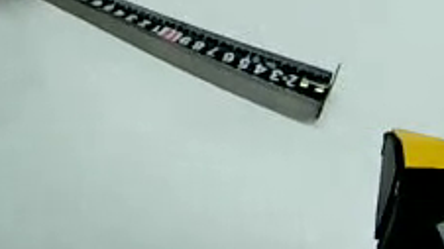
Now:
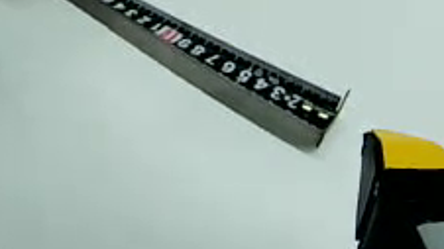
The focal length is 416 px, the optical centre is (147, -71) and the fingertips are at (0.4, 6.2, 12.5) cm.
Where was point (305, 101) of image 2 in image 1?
[302, 79]
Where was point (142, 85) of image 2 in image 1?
[143, 80]
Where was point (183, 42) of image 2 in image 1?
[184, 39]
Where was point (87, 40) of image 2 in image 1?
[87, 44]
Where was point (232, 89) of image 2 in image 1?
[233, 75]
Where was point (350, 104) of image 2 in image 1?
[342, 76]
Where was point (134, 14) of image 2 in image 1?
[134, 19]
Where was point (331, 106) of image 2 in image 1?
[325, 81]
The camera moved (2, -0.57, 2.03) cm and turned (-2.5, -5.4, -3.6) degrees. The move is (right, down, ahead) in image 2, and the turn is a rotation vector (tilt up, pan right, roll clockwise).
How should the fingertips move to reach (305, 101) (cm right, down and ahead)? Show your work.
Same point in image 1: (302, 79)
Lens distortion: too large to triangulate
Estimated depth ≈ 17.9 cm
Right of the camera ≈ 7.7 cm
Down from the camera ≈ 8.3 cm
Offset = (right, down, depth) − fingertips = (7.7, 8.3, 17.9) − (0.4, 6.2, 12.5) = (7.3, 2.1, 5.4) cm
Is that point where the fingertips would close? no
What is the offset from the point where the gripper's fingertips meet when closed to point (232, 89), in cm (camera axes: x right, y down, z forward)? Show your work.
Same point in image 1: (233, 75)
Lens distortion: large, but it mostly cancels out here
Without the rotation = (233, 75) rotated by (2.5, 5.4, 3.6) degrees = (264, 64)
Parallax in x = 264 − 232 = 32 px
Pixels from centre = 264 − 147 = 117 px
Depth = (focal length × move right − pixels from centre × move ahead) ÷ parallax = (416 × 2 − 117 × 2.03) ÷ 32 = (832 − 237.51) ÷ 32 = 594.49 ÷ 32 = 18.6 cm
Right of the camera ≈ 4.1 cm
Down from the camera ≈ 7.6 cm
Offset = (right, down, depth) − fingertips = (4.1, 7.6, 18.6) − (0.4, 6.2, 12.5) = (3.7, 1.4, 6.1) cm
Is that point where the fingertips would close? no
